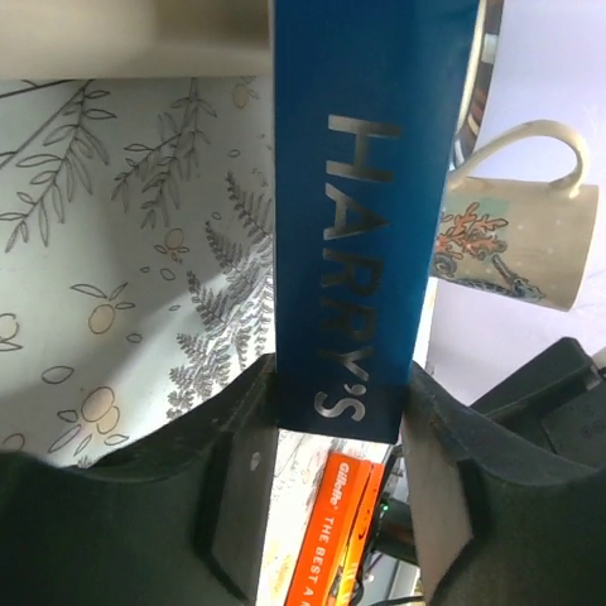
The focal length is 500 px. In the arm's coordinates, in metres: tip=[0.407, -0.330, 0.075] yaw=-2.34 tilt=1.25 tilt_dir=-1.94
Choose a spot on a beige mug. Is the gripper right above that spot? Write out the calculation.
Beige mug: pixel (514, 239)
Where the gripper would land: (185, 334)
Offset right in the image ≈ 0.219 m
Offset up in the image ≈ -0.031 m, after correcting for the viewing angle (in raw pixels, the point is above the landing spot)
Image right, in the arm's axes = (cos(yaw), sin(yaw)) = (cos(-2.34), sin(-2.34)) = (-0.696, -0.718)
Image up, in the arm's axes = (-sin(yaw), cos(yaw)) = (0.718, -0.696)
Move = offset right × image right + offset up × image up = 0.219 × (-0.696, -0.718) + (-0.031) × (0.718, -0.696) = (-0.175, -0.136) m
Target = tip + move = (0.407, -0.330) + (-0.175, -0.136) = (0.232, -0.466) m
Distance to move = √((-0.175)² + (-0.136)²) = 0.222 m
Lined up (within 0.02 m)? 0.222 ≥ 0.02, so no
